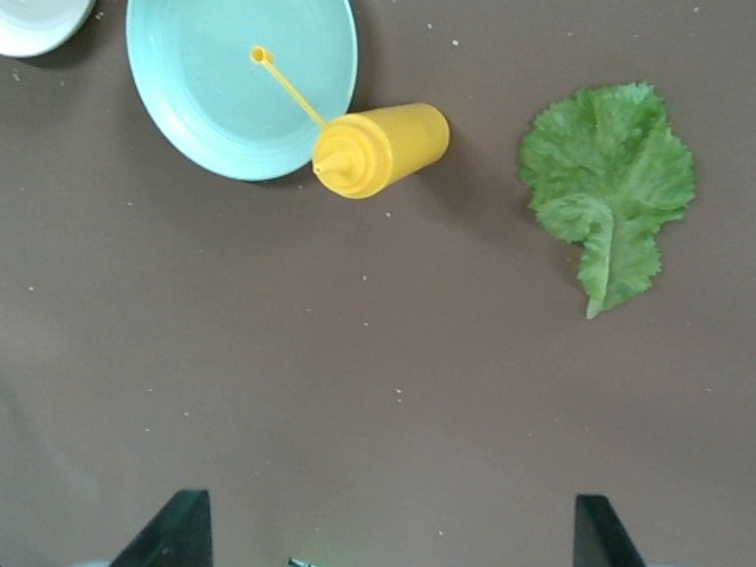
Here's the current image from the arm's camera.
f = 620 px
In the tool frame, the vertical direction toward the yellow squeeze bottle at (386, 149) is up.
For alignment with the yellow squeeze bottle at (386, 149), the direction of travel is left.
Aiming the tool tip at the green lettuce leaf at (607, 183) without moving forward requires 13 centimeters to the right and 10 centimeters up.
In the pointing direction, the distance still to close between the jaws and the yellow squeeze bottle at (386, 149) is 20 centimeters.
